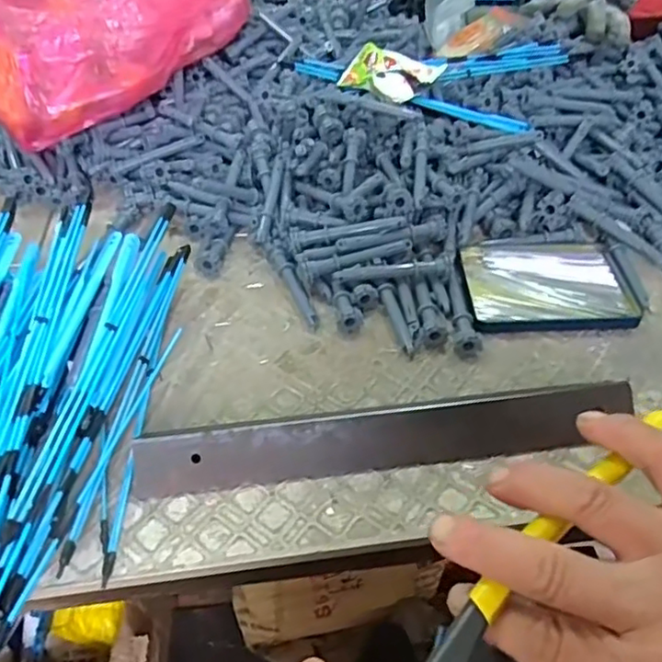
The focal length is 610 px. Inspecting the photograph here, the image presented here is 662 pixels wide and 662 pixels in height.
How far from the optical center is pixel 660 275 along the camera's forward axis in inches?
19.80

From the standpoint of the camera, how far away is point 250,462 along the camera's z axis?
0.381 meters

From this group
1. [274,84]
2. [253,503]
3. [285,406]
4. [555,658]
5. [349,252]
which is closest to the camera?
[555,658]

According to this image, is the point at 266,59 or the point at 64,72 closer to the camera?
the point at 64,72

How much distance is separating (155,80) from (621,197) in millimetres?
461

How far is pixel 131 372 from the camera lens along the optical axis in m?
0.417

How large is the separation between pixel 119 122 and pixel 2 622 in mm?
473

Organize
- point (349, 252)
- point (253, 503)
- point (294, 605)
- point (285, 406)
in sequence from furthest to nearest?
point (294, 605) → point (349, 252) → point (285, 406) → point (253, 503)

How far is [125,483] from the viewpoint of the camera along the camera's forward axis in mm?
375

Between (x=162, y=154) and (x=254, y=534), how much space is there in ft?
1.296

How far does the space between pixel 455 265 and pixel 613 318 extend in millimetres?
129

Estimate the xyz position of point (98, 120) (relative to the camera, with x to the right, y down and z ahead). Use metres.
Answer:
(-0.228, -0.206, 0.599)

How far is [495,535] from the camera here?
220 millimetres

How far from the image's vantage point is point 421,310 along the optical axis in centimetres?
47.0

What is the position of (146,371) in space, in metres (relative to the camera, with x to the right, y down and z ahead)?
(-0.127, 0.028, 0.420)

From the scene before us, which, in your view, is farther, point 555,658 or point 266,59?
point 266,59

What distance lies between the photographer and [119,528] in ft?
1.173

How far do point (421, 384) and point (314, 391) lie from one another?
7.6 cm

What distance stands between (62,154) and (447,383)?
446 mm

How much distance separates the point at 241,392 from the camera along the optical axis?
16.99 inches

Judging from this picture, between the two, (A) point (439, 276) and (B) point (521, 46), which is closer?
(A) point (439, 276)

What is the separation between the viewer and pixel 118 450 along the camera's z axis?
0.391m

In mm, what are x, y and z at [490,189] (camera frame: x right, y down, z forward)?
(145, -128, 555)
